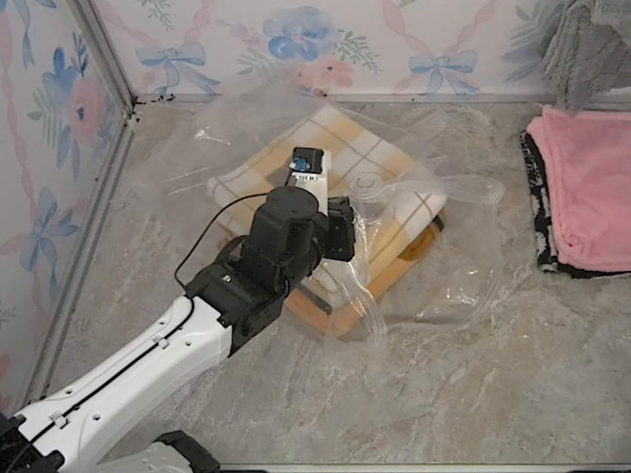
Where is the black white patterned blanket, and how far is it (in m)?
(534, 163), 1.085 m
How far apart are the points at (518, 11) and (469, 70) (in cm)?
17.0
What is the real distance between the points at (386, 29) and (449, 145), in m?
0.268
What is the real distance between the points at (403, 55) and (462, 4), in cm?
16.5
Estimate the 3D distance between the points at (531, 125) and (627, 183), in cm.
20.5
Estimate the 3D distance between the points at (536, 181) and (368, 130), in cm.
33.4
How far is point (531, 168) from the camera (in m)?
1.093
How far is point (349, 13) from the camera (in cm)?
111.8
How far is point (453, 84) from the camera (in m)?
1.255
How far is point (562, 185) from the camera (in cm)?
99.6
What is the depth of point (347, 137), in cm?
101.4
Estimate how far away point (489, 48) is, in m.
1.186
